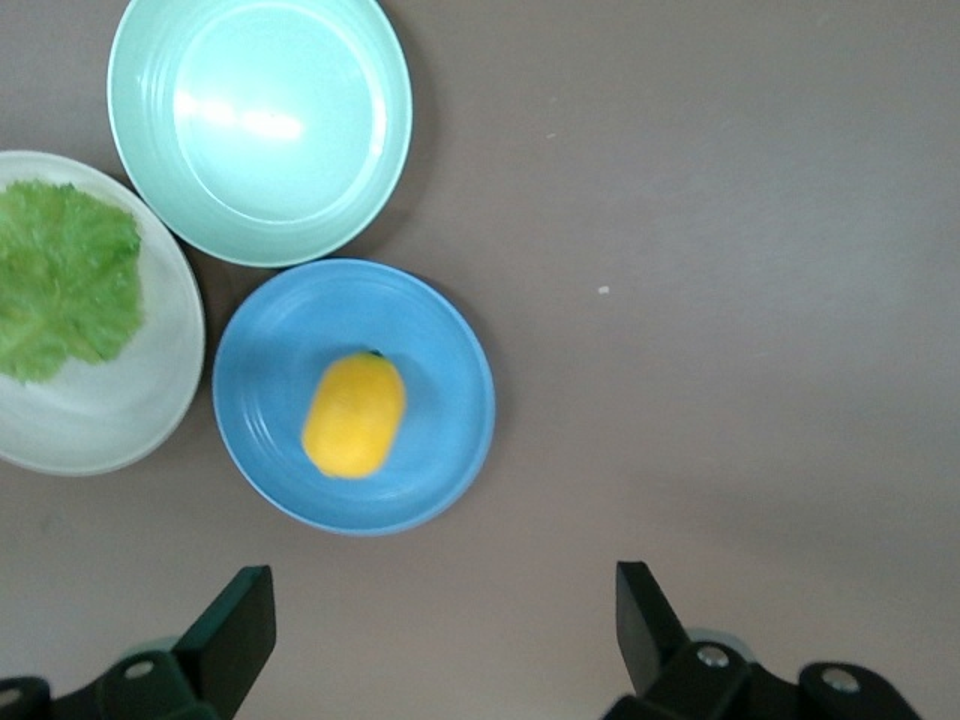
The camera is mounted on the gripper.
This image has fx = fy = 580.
Quick check: the lemon @ column 357, row 405 wider than 13 centimeters? Yes or no? -> No
Along its longest axis, how long is the lemon @ column 357, row 405? -> 8.4 centimeters
Edge to edge, how wide is the blue plate @ column 324, row 311? -> 19.8 centimeters
Measure the straight-line distance from the blue plate @ column 324, row 311 to the mint-green plate @ column 261, row 113. -> 13.5 centimeters
